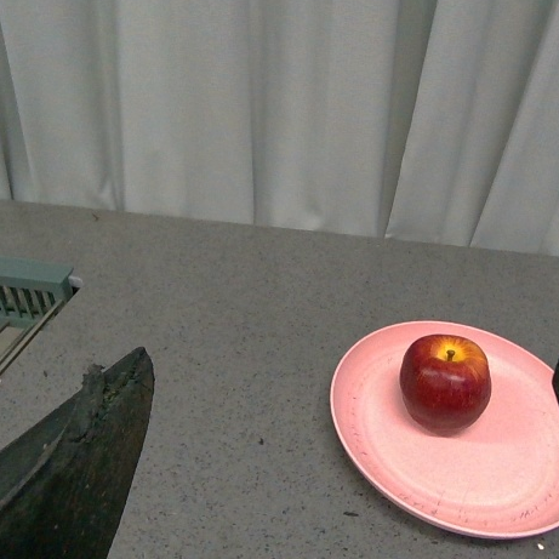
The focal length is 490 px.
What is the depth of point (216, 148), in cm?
70.4
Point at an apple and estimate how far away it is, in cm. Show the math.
Position in the image: (444, 371)
Edge pixels: (445, 335), (445, 433)
Apparent size = 433 - 335 = 98 px
True size ≈ 8.3 cm
Depth = focal length × true size / apparent size = 490 × 8.3 / 98 = 41.5 cm
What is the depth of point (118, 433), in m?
0.083
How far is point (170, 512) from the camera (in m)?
0.360
